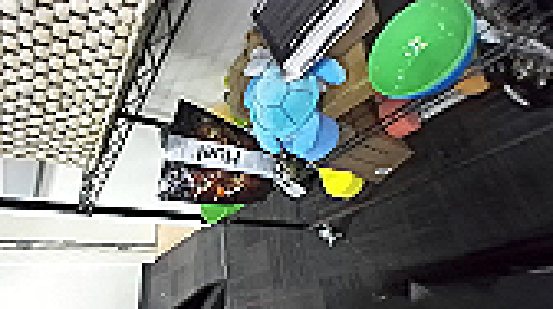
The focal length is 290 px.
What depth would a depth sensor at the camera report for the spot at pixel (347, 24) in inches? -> 18in.
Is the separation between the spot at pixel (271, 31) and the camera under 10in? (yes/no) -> No.
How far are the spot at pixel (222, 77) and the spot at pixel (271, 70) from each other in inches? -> 15in.
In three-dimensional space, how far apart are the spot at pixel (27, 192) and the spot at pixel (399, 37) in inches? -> 59in.
